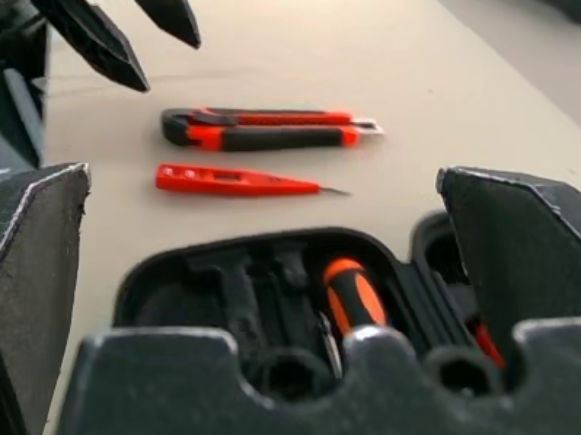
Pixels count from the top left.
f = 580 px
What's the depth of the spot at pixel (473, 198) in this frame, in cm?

Close to 9.7 centimeters.

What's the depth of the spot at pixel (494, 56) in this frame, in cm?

The spot at pixel (494, 56) sits about 51.0 centimeters away.

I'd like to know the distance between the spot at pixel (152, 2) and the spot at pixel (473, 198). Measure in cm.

Approximately 33.9 centimeters.

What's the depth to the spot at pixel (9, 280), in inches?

Depth: 2.5 inches.

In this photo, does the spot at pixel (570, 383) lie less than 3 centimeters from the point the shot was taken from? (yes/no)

no

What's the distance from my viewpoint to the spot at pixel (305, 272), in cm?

Its depth is about 29.3 centimeters.

